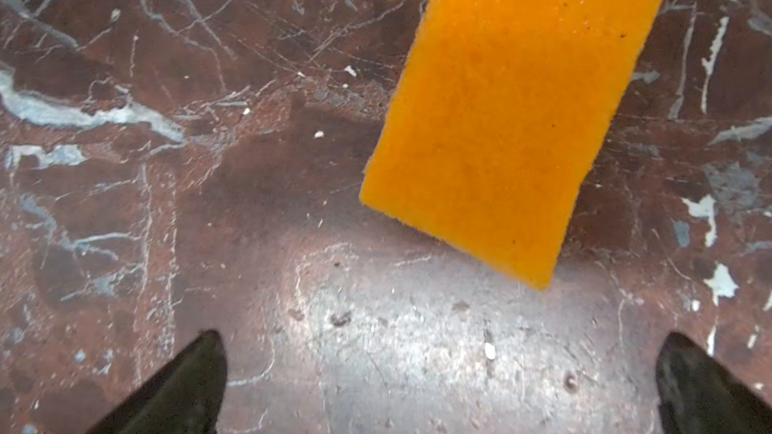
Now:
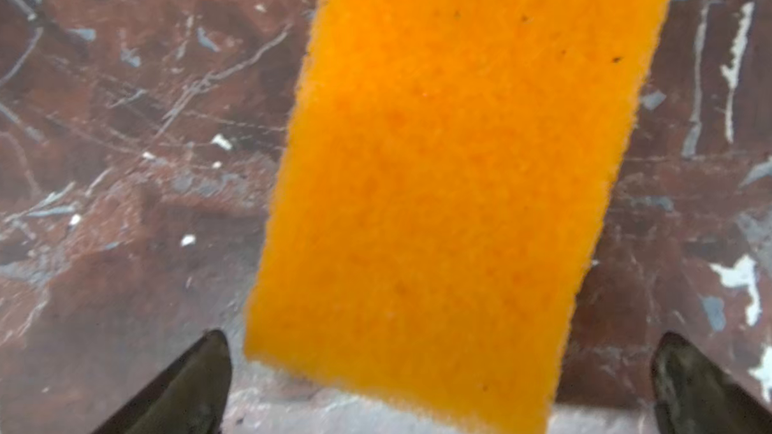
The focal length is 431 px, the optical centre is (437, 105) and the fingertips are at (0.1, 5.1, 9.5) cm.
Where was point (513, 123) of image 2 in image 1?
[551, 70]
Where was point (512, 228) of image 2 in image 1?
[542, 137]
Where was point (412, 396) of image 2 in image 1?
[466, 239]
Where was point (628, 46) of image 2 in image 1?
[631, 29]
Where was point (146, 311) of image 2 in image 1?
[284, 179]
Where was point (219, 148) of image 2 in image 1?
[348, 75]
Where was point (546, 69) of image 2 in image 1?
[576, 37]
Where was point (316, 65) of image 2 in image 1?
[430, 19]
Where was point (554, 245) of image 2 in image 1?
[569, 152]
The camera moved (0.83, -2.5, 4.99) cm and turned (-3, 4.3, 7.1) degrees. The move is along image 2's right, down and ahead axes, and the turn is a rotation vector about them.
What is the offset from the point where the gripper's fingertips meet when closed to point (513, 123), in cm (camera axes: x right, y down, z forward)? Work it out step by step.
Match in image 1: (551, 70)
Lens distortion: small
Without the rotation = (551, 70) rotated by (3, -4.3, -7.1) degrees = (511, 36)
Parallax in y = 36 - 123 = -87 px
Pixels from centre = 36 - 105 = -69 px
Depth = (focal length * move down - pixels from centre * move ahead) / parallax = (431 * (-2.5) - (-69) * 4.99) / (-87) = (-1077.5 - (-344.31)) / (-87) = -733.19 / (-87) = 8.4 cm
Right of the camera = (x - centre x) * depth / focal length = (513 - 437) * 8.4 / 431 = 1.5 cm
Down from the camera = (y - centre y) * depth / focal length = (123 - 105) * 8.4 / 431 = 0.4 cm
Offset = (right, down, depth) - fingertips = (1.5, 0.4, 8.4) - (0.1, 5.1, 9.5) = (1.4, -4.7, -1.1) cm
Between the fingers? no
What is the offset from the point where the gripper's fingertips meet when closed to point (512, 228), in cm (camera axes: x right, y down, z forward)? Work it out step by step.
Match in image 1: (542, 137)
Lens distortion: small
Without the rotation = (542, 137) rotated by (3, -4.3, -7.1) degrees = (510, 103)
Parallax in y = 103 - 228 = -125 px
Pixels from centre = 103 - 105 = -2 px
Depth = (focal length * move down - pixels from centre * move ahead) / parallax = (431 * (-2.5) - (-2) * 4.99) / (-125) = (-1077.5 - (-9.98)) / (-125) = -1067.52 / (-125) = 8.5 cm
Right of the camera = (x - centre x) * depth / focal length = (512 - 437) * 8.5 / 431 = 1.5 cm
Down from the camera = (y - centre y) * depth / focal length = (228 - 105) * 8.5 / 431 = 2.4 cm
Offset = (right, down, depth) - fingertips = (1.5, 2.4, 8.5) - (0.1, 5.1, 9.5) = (1.4, -2.7, -1.0) cm
Between the fingers? no
